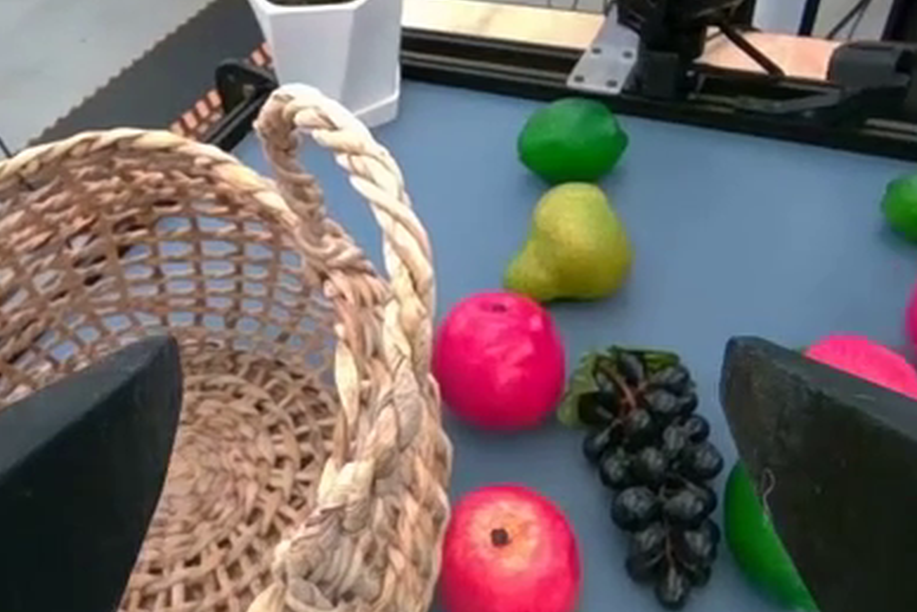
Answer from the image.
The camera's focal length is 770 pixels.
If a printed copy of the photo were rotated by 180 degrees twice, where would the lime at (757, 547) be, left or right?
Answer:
right
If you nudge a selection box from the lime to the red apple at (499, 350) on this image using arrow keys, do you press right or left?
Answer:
left
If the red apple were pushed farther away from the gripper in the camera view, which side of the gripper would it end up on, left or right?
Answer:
right
